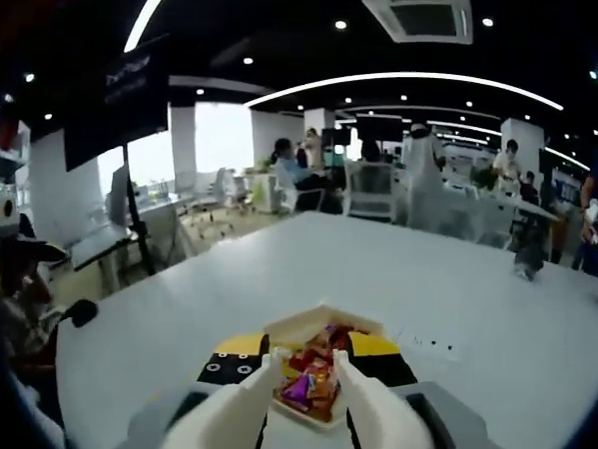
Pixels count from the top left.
nearer to lens (the spot at pixel (434, 197) / the spot at pixel (159, 145))	The spot at pixel (434, 197).
the spot at pixel (289, 105) distance from lens	560 centimeters.
proximity winner the spot at pixel (220, 149) vs the spot at pixel (309, 215)	The spot at pixel (309, 215).
dist the spot at pixel (220, 149) to the spot at pixel (309, 215)	457 centimeters.
the spot at pixel (446, 199) observed depth	79 centimeters.
distance from camera to the spot at pixel (325, 200)	236 centimeters.
